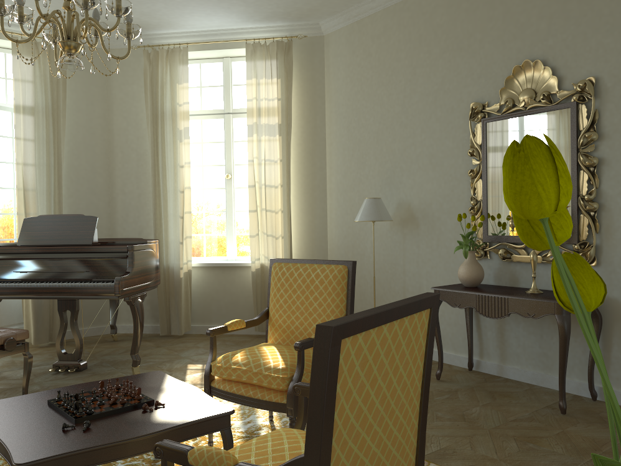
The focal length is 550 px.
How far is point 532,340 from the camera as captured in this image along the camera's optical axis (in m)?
4.41

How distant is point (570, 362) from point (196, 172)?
4752 mm

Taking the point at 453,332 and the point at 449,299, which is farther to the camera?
the point at 453,332

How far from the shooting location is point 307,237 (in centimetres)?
648

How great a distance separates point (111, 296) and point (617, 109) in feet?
13.4

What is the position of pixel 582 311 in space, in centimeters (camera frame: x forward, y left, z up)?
(38, -19, -5)

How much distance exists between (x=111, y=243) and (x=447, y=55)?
3.50m

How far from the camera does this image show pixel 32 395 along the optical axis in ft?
8.99

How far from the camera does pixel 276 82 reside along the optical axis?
6327 millimetres

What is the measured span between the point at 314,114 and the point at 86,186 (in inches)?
113

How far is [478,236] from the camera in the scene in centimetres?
475

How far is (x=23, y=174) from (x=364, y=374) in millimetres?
5678

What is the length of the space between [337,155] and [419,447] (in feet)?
15.5

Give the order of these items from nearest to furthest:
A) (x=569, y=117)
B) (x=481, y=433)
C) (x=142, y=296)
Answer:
1. (x=481, y=433)
2. (x=569, y=117)
3. (x=142, y=296)

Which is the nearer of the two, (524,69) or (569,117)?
(569,117)

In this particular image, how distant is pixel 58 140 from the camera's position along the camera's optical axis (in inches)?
246

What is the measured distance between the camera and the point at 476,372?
4.78m

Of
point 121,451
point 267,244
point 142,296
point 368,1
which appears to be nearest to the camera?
point 121,451

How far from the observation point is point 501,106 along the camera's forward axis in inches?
180

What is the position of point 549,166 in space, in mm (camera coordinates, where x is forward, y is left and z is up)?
(309, -134, 37)

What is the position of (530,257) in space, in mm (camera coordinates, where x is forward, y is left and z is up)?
(4081, -1630, -180)

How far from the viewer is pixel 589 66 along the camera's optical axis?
13.1 ft
